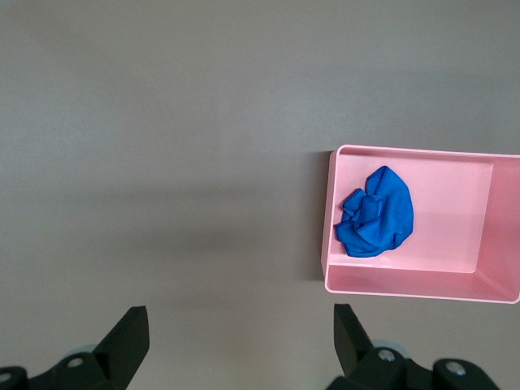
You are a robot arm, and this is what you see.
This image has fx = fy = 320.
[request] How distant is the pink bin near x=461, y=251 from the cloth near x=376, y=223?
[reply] 19.7 cm.
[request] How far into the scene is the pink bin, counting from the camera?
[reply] 60.7 cm.
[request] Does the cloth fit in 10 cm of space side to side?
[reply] Nope.
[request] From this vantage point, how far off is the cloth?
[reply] 56.2 cm.
